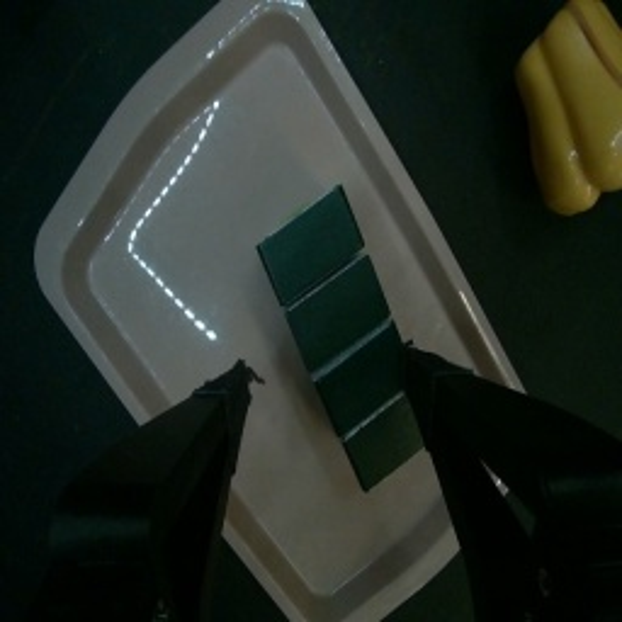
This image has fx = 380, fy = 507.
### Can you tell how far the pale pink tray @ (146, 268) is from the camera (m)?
around 0.185 metres

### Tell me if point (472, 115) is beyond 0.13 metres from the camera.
yep

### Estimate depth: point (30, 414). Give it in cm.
around 19.1 centimetres

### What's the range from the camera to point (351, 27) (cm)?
around 17.6 centimetres

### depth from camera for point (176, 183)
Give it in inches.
around 7.1 inches

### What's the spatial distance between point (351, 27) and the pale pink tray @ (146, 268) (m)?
around 0.129 metres

